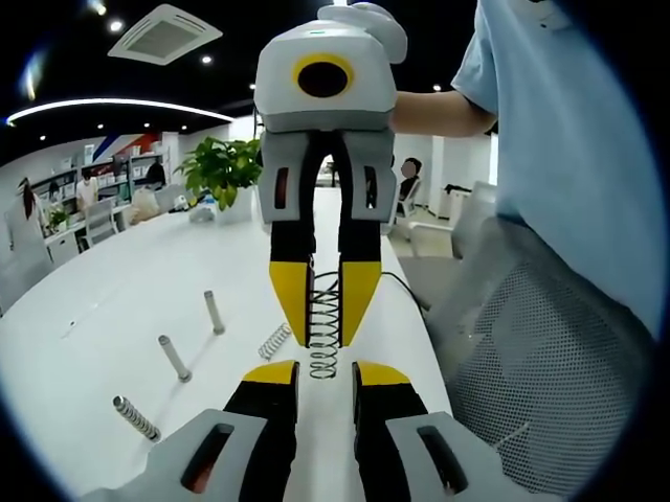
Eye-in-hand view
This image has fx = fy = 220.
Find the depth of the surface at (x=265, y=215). 11.5 cm
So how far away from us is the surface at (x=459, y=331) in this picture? 22.4 cm
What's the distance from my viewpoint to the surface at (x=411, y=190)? 257.1 cm
